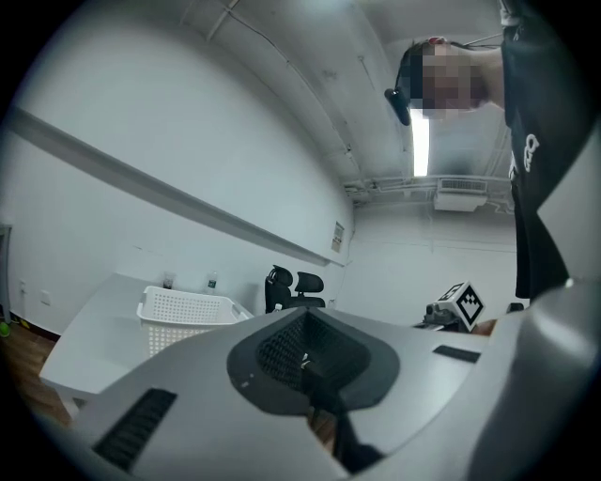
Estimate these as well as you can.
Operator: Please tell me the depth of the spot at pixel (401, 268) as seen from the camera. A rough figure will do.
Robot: I'd estimate 248 centimetres.
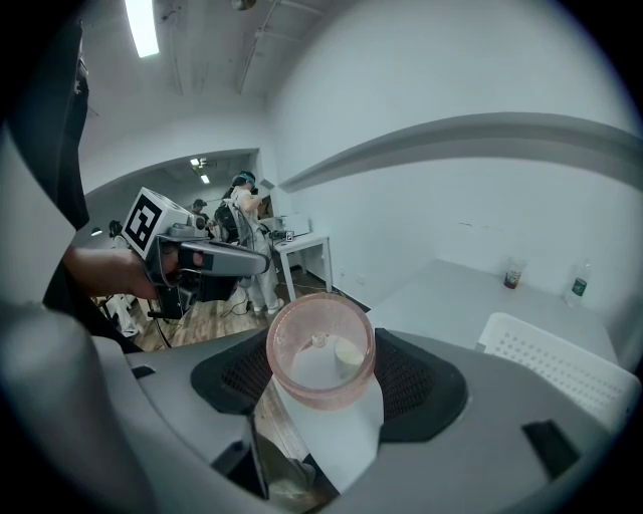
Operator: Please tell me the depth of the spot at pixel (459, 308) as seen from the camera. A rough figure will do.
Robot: I'd estimate 41 centimetres.
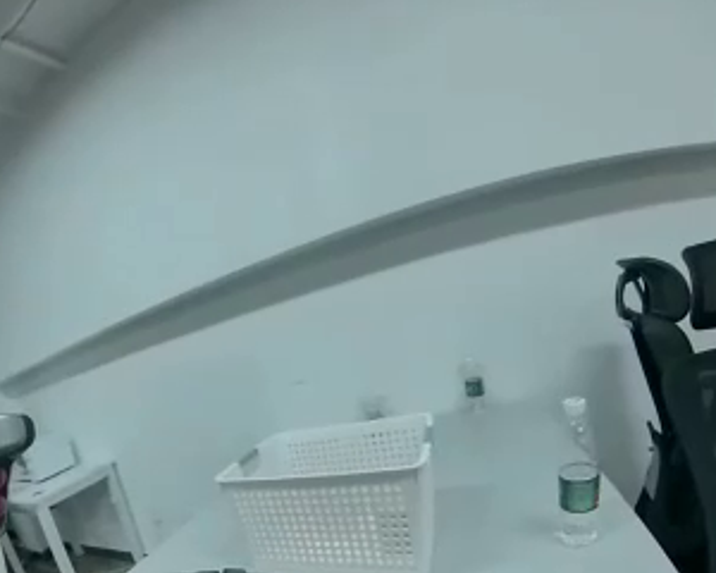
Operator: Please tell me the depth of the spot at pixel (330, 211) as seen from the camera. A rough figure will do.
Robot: I'd estimate 133 centimetres.
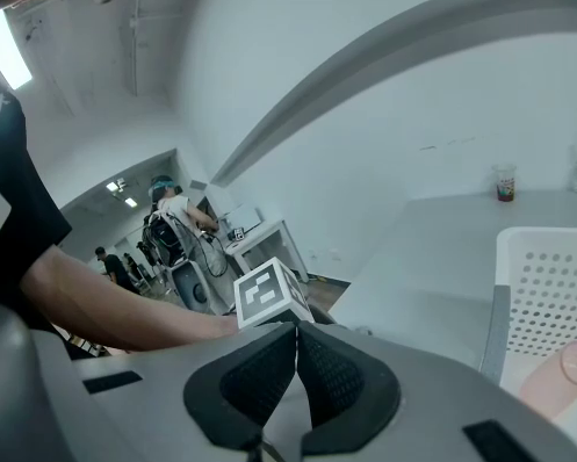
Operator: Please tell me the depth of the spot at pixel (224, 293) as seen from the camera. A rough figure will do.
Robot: I'd estimate 149 centimetres.
